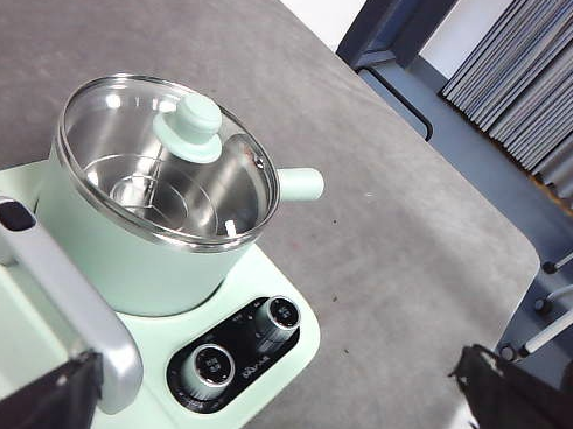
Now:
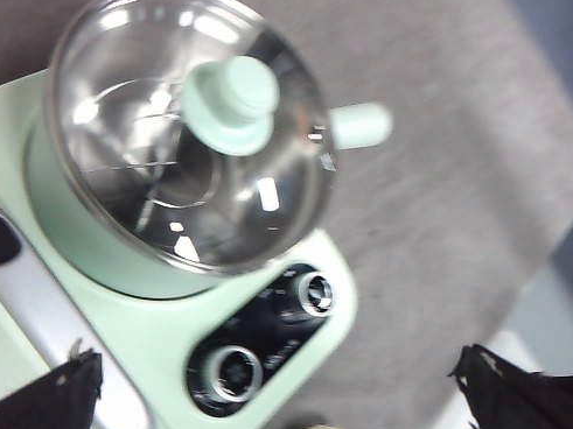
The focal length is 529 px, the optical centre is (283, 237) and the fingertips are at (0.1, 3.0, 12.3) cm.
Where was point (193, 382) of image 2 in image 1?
[175, 383]
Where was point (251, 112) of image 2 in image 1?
[204, 124]
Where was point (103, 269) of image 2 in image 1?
[106, 282]
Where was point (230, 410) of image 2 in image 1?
[211, 409]
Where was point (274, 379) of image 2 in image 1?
[251, 386]
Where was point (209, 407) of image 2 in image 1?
[190, 403]
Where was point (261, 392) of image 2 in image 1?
[240, 395]
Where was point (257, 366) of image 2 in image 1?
[232, 363]
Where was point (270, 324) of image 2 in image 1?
[242, 338]
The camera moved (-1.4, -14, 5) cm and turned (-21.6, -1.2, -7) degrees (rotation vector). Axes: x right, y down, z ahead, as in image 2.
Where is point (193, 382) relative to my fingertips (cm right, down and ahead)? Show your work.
In image 1: (175, 383)
Lens distortion: small
With the camera's turn undone = (175, 383) rotated by (21.6, 1.2, 7) degrees = (185, 167)
Parallax in y = 167 - 382 = -215 px
Pixels from centre = 167 - 237 = -70 px
Depth = (focal length * move down - pixels from centre * move ahead) / parallax = (529 * (-14) - (-70) * 5) / (-215) = (-7406 - (-350)) / (-215) = -7056 / (-215) = 32.8 cm
Right of the camera = (x - centre x) * depth / focal length = (193 - 283) * 32.8 / 529 = -5.6 cm
Down from the camera = (y - centre y) * depth / focal length = (382 - 237) * 32.8 / 529 = 9.0 cm
From the fingertips = (right, down, depth) - fingertips = (-5.6, 9.0, 32.8) - (0.1, 3.0, 12.3) = (-5.7, 6.0, 20.5) cm
Between the fingers? no
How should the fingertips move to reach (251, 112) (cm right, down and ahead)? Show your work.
In image 1: (204, 124)
Lens distortion: small
With the camera's turn undone = (204, 124) rotated by (21.6, 1.2, 7) degrees = (233, -125)
Parallax in y = -125 - 112 = -237 px
Pixels from centre = -125 - 237 = -362 px
Depth = (focal length * move down - pixels from centre * move ahead) / parallax = (529 * (-14) - (-362) * 5) / (-237) = (-7406 - (-1810)) / (-237) = -5596 / (-237) = 23.6 cm
Right of the camera = (x - centre x) * depth / focal length = (251 - 283) * 23.6 / 529 = -1.4 cm
Down from the camera = (y - centre y) * depth / focal length = (112 - 237) * 23.6 / 529 = -5.6 cm
From the fingertips = (right, down, depth) - fingertips = (-1.4, -5.6, 23.6) - (0.1, 3.0, 12.3) = (-1.5, -8.6, 11.3) cm
Between the fingers? no
